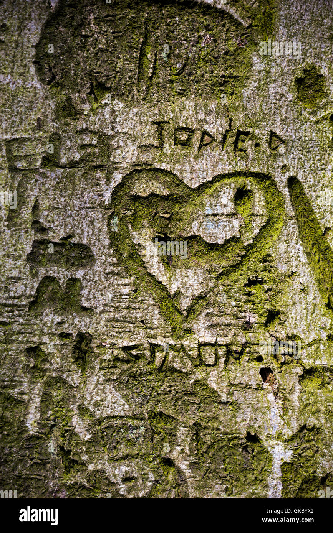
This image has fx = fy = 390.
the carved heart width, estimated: 198 millimetres.
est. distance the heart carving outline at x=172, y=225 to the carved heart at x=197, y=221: 29 millimetres.
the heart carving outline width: 197 millimetres.
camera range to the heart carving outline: 444 millimetres.
